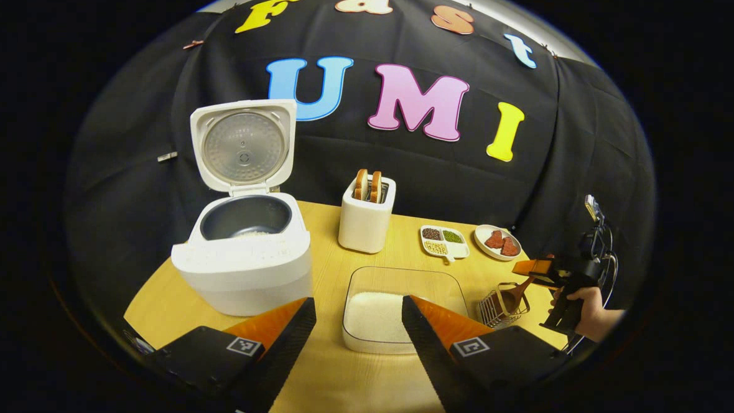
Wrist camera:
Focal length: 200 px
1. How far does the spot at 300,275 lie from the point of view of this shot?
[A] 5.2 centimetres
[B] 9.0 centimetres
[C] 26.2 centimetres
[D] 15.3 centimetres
[C]
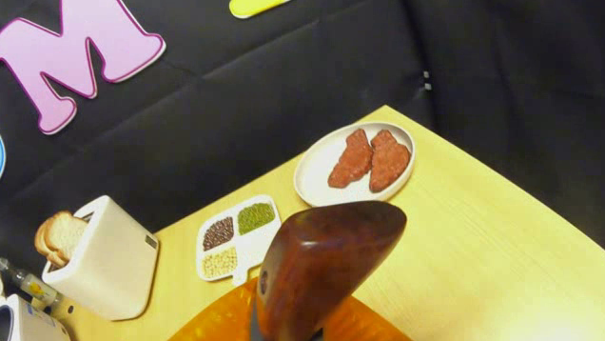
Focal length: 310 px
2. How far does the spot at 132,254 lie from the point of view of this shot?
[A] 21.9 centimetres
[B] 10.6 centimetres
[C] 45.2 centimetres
[C]
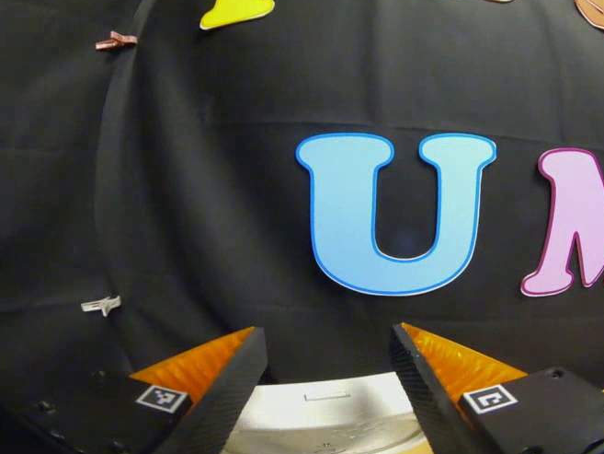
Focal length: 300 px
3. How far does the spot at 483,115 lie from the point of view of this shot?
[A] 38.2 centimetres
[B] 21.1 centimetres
[A]
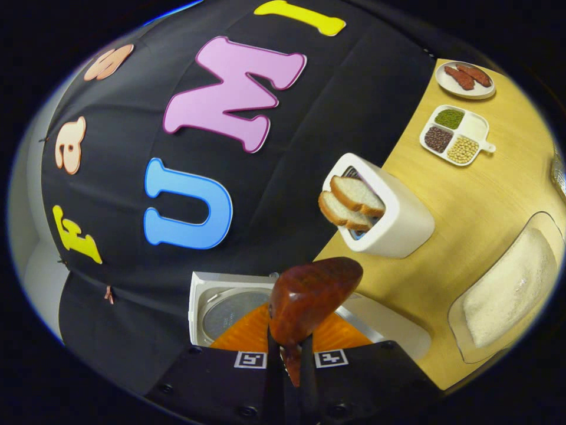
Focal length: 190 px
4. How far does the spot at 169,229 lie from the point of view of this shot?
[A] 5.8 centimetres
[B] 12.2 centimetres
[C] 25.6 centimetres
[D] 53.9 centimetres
[D]
